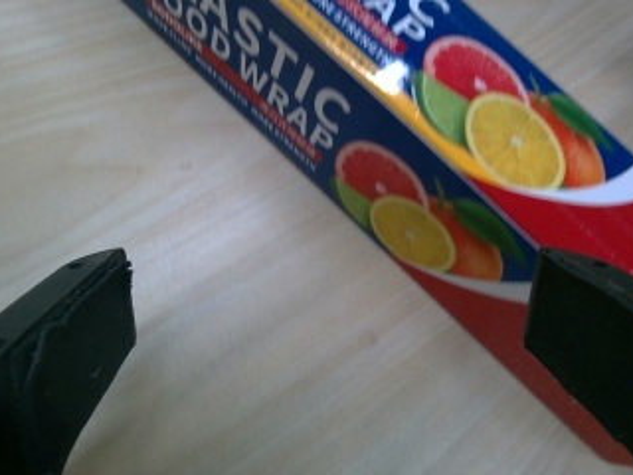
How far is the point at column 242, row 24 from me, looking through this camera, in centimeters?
12.5 cm
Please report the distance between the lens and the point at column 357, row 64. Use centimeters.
11.1 cm
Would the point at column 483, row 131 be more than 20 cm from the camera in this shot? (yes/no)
No
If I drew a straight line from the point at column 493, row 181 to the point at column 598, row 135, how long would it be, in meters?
0.042 m
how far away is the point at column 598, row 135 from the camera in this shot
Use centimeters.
12.9 cm
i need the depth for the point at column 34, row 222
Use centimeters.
12.1 cm
